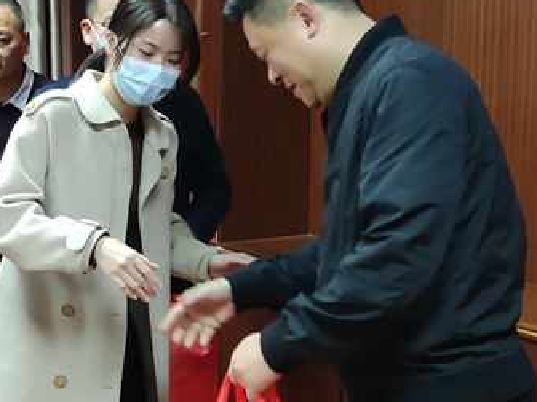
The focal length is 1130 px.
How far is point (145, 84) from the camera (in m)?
2.229
